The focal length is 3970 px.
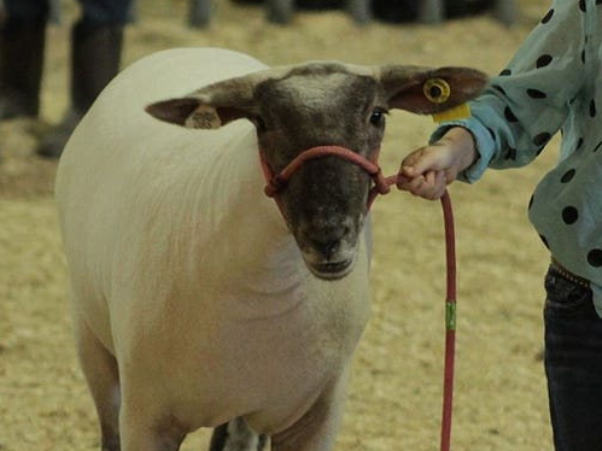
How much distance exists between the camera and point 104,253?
7014 mm

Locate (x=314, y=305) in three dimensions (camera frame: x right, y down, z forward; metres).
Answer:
(0.02, 0.13, 6.40)

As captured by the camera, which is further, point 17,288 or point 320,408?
point 17,288

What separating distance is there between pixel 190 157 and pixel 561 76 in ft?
2.49

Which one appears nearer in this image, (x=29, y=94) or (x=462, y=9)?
(x=29, y=94)

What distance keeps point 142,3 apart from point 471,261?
6554mm

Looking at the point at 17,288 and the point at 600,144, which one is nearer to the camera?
the point at 600,144

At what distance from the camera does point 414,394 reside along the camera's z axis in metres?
10.9

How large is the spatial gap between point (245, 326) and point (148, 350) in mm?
258

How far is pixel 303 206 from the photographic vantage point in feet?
19.4

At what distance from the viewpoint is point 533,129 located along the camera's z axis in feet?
21.0

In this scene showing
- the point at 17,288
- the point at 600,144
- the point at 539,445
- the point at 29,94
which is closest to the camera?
the point at 600,144

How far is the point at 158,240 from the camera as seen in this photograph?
6612 mm

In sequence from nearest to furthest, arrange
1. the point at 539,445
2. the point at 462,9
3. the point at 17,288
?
the point at 539,445 → the point at 17,288 → the point at 462,9

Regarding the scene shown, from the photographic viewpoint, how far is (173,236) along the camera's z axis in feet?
21.5

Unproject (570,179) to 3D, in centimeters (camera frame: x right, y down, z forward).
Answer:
(43, -7, 637)

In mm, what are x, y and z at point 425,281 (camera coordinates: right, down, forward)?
(394, 178, 12607)

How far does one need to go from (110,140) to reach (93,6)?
23.7 feet

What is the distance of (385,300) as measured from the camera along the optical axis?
40.2ft

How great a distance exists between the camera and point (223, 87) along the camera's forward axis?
20.2 ft

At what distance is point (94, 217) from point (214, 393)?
820mm

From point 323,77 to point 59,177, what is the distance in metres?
1.84

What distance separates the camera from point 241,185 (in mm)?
6282
